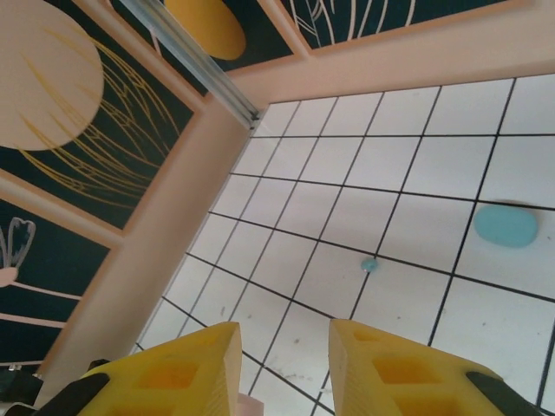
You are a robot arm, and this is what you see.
How much more forward travel do the fingers need to be level with the teal case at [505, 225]?
A) 21 inches
B) 10 inches
C) 5 inches
B) 10 inches
How much more forward travel do the fingers need to be level with the teal earbud?
A) 12 inches
B) 6 inches
A) 12 inches
The teal case, relative to the gripper: left side or right side?
A) right
B) left
A) right
Is the teal earbud on the left or right of the gripper as seen in the photo?
A) left
B) right
B) right
